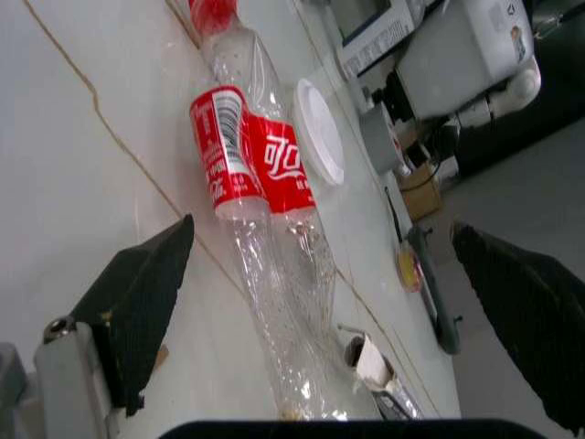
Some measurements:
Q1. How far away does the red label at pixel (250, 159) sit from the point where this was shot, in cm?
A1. Estimated at 17.1 centimetres.

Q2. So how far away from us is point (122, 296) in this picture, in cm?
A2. 7.2 centimetres from the camera.

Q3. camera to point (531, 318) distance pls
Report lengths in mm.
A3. It's 80 millimetres away.

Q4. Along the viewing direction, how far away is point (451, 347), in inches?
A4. About 24.0 inches.

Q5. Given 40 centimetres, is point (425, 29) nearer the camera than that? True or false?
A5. False.

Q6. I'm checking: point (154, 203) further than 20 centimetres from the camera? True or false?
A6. False.

